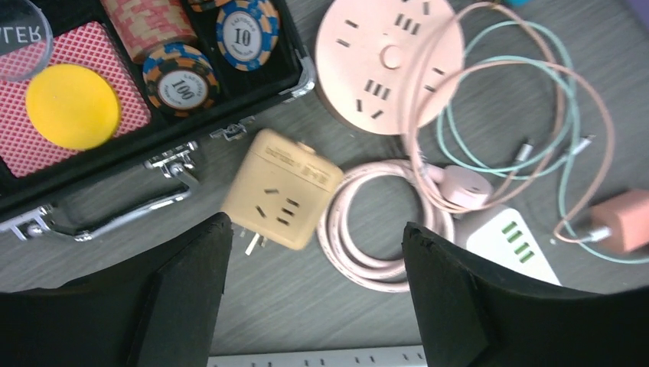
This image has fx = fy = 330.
Between the poker chip case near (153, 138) and the tan cube plug, the closer to the fingers is the tan cube plug.
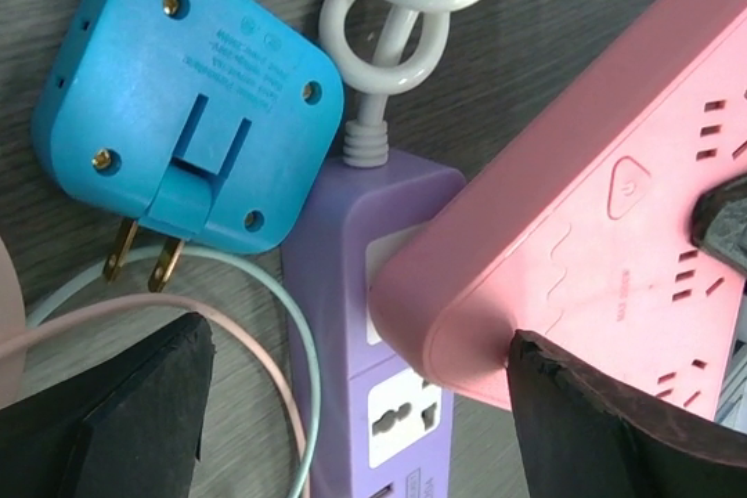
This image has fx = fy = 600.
Between the purple plastic power strip near (382, 389) and the blue plastic plug adapter, the closer to the fingers is the purple plastic power strip.
